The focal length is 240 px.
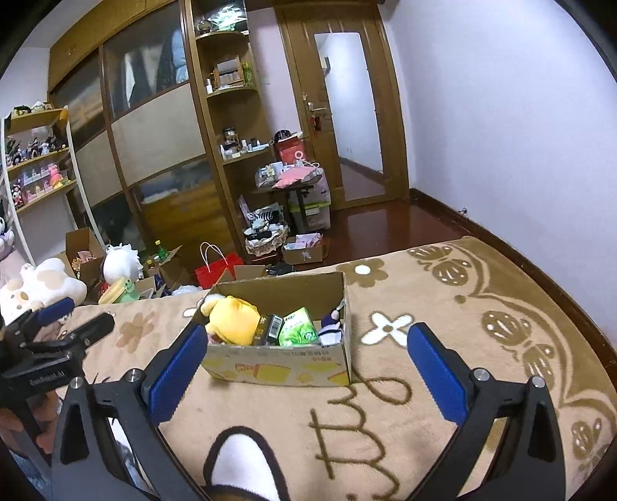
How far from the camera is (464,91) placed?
96.7 centimetres

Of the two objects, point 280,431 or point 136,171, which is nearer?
point 280,431

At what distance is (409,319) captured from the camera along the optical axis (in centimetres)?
37.7

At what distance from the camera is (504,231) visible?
1.046 m

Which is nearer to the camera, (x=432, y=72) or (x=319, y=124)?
(x=432, y=72)

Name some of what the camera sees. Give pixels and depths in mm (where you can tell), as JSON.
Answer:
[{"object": "white-and-tan plush", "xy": [42, 284]}, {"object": "cardboard box", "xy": [277, 365], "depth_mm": 293}, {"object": "black tissue pack", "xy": [270, 329], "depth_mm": 318}, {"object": "yellow plush toy", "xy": [235, 320], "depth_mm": 337}, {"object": "green tissue pack", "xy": [299, 327], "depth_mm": 318}, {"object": "tan flowered blanket", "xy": [423, 307], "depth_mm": 392}]

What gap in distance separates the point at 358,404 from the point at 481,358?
0.663ft

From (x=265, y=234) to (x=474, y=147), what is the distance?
4.761 feet

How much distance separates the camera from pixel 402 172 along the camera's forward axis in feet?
6.593

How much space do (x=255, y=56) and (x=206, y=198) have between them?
49.55 inches

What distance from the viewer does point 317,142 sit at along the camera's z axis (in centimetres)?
179.8

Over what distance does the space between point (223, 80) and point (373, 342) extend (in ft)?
5.298

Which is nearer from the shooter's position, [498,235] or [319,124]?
[498,235]

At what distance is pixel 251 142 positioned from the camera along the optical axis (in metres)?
1.433

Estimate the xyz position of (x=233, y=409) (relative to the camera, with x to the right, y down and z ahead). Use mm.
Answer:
(-117, 240, 303)

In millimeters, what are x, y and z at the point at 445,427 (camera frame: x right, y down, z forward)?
(176, 219, 206)

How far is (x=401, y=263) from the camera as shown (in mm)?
526

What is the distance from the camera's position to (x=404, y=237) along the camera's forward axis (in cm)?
156.7
